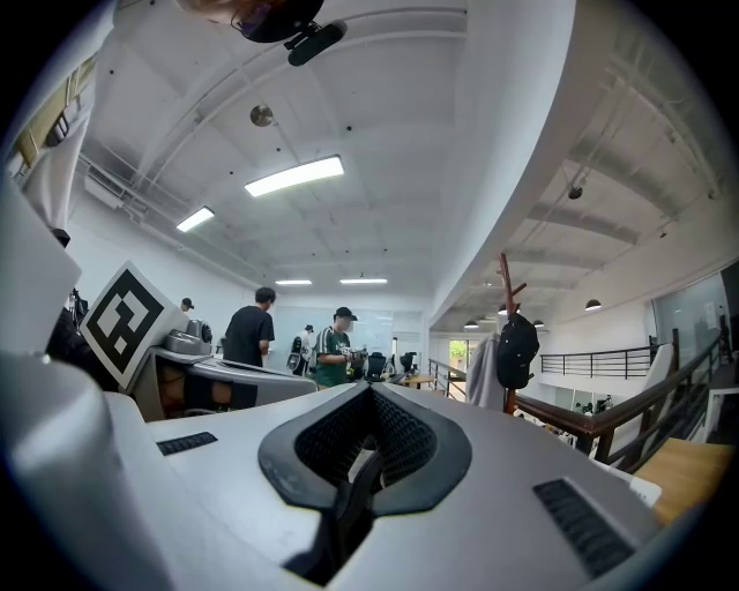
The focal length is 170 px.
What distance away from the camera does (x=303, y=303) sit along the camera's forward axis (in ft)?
17.499

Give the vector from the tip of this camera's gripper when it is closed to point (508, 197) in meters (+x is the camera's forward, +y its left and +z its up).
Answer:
(0.718, -0.854, 0.656)

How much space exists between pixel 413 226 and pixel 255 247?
3730mm

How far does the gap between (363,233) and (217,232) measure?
3557 mm

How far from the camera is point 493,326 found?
4366mm

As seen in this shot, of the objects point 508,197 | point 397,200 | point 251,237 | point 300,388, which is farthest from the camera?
point 251,237

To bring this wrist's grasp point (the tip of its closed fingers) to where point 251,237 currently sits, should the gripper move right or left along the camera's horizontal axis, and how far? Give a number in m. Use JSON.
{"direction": "left", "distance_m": 2.766}

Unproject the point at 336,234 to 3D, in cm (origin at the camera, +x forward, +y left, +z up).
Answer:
(328.7, 69.0, 119.5)

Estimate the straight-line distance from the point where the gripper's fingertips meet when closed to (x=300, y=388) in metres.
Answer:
0.052

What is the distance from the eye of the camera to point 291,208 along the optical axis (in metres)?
2.693

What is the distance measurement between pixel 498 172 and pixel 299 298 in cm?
562.7

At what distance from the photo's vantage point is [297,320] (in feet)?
16.779

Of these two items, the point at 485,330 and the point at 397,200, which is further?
the point at 485,330

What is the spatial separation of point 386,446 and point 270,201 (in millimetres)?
3459

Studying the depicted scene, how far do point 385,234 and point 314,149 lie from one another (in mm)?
1870

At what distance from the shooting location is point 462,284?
2055 millimetres

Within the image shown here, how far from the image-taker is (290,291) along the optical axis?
549.9 centimetres

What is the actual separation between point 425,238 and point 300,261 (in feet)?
9.985

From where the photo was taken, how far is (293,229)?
318.9 centimetres

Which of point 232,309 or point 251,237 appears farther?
point 232,309

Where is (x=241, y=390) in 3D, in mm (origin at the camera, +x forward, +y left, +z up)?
(86, 81, -60)

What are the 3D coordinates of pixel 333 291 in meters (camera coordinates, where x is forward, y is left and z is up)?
(5.303, 1.191, 0.120)

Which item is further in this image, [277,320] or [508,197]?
[277,320]

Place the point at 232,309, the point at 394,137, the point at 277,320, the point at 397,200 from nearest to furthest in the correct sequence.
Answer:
1. the point at 394,137
2. the point at 397,200
3. the point at 232,309
4. the point at 277,320

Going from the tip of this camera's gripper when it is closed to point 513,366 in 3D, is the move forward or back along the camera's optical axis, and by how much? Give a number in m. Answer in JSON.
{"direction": "forward", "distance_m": 0.381}

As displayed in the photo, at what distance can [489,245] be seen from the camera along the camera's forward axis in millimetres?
1239

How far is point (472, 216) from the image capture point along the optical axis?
4.755 feet
